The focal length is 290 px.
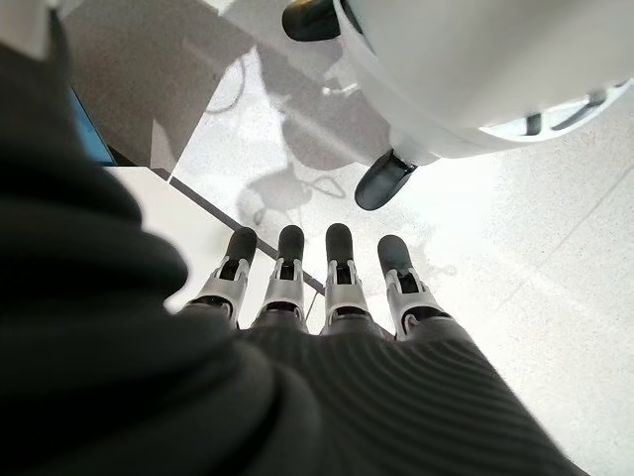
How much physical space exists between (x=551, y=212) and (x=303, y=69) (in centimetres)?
47.4

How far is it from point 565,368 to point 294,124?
0.62 metres

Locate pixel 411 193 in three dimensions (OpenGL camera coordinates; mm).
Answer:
(208, 80, -515)

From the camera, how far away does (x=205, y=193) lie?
583mm

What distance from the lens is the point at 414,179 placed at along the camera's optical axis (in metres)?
0.52

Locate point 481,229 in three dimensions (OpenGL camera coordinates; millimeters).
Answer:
(318, 17, -497)

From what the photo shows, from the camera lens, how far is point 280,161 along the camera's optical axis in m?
0.55

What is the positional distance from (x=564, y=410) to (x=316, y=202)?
1.818 ft

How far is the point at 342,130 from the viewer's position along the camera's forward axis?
0.52 metres

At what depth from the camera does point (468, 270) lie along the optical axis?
1.665 feet

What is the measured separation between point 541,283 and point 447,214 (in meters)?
0.19

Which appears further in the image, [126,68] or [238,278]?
[126,68]

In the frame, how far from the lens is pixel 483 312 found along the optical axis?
0.51 m

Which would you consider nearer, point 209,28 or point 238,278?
point 238,278

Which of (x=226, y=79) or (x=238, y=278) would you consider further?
(x=226, y=79)

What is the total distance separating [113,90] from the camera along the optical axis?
1.929 ft

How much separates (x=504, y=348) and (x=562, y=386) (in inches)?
4.36

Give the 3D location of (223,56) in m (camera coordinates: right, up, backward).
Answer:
(-0.126, 0.334, -0.538)

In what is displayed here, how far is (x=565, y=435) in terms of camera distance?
495 mm

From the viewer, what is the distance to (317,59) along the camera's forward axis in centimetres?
50.8

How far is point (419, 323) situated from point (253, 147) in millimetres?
519
